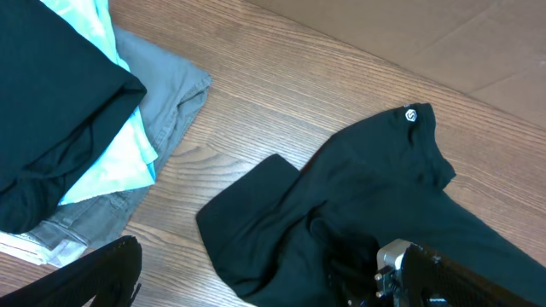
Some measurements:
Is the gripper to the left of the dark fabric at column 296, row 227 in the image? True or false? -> True.
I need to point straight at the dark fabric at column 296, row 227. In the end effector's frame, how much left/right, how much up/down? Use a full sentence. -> The in-plane displacement from the gripper axis to the dark fabric at column 296, row 227 amounts to 3.1 cm right and 18.7 cm down.
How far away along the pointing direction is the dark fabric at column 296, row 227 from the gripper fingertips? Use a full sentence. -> The forward offset of the dark fabric at column 296, row 227 from the gripper's fingertips along the gripper's pointing direction is 22.9 cm.
